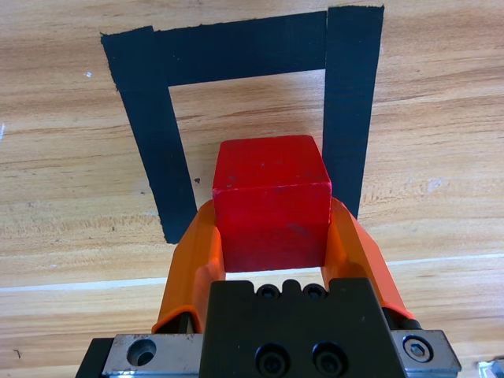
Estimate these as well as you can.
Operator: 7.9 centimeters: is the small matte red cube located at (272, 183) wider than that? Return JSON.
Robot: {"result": false}
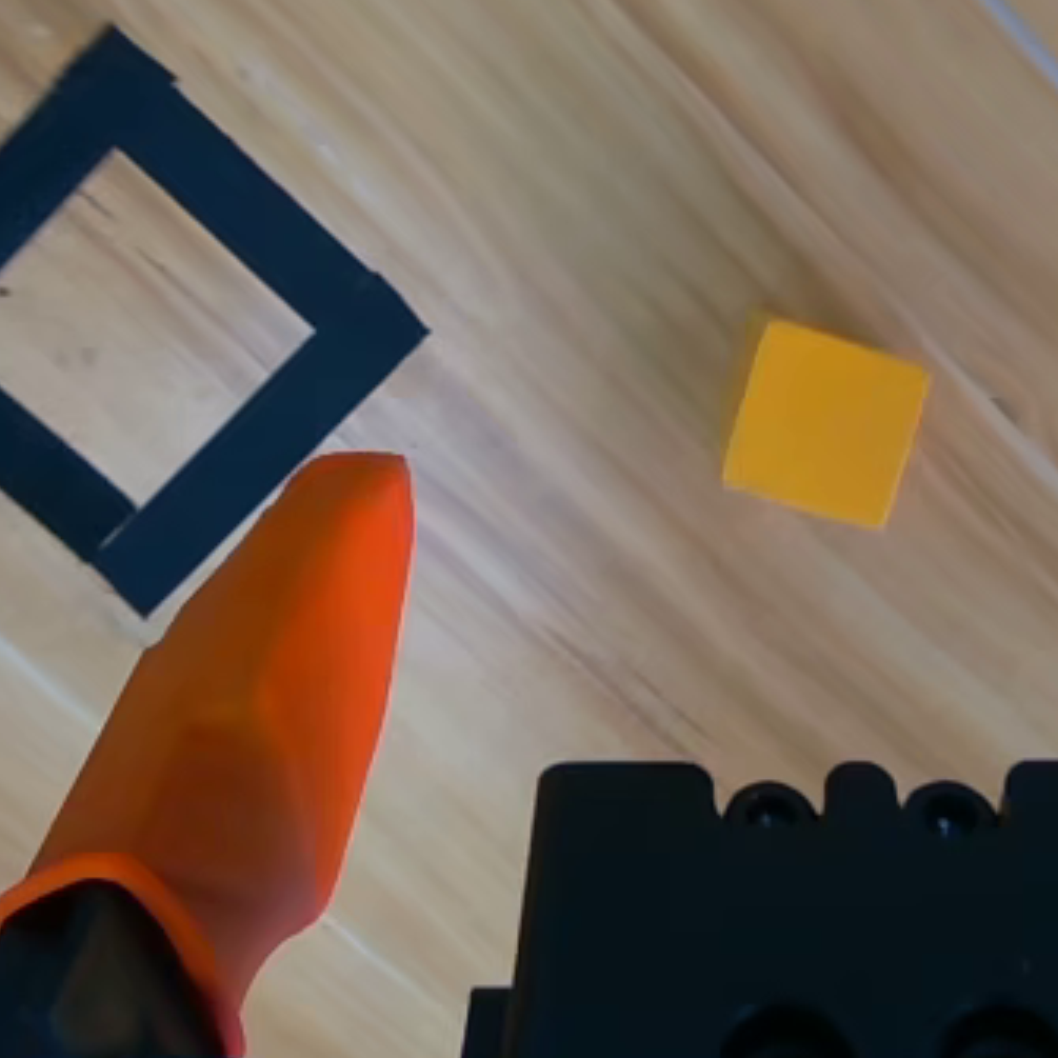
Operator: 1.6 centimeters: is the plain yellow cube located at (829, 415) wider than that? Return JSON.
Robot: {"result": true}
